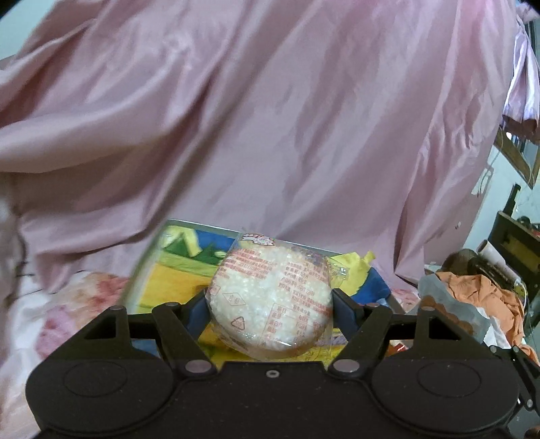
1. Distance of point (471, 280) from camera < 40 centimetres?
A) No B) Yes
A
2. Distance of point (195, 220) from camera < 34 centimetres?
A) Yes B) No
B
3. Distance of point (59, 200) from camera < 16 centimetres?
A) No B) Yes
A
